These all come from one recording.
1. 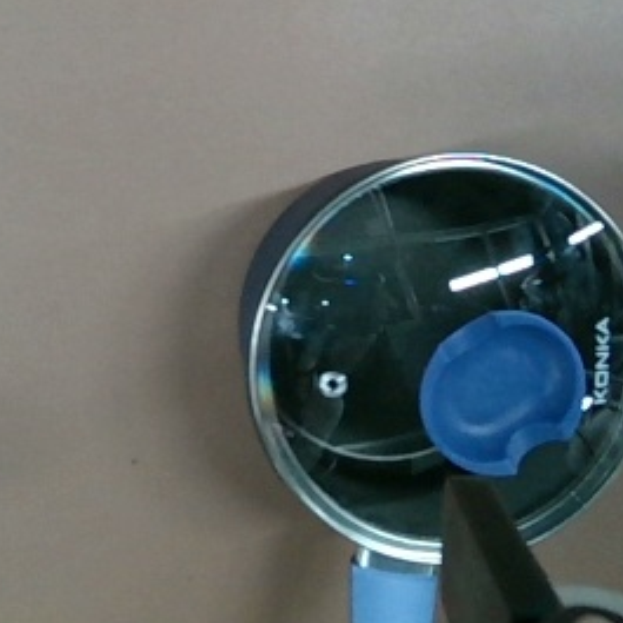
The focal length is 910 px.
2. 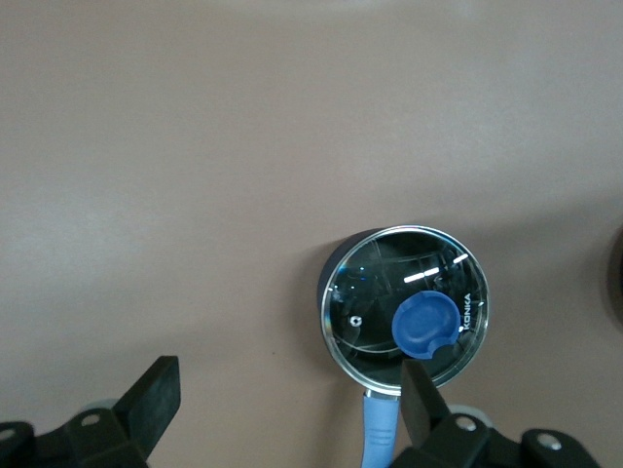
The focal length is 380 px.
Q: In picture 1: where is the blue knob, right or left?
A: right
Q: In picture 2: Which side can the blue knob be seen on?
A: right
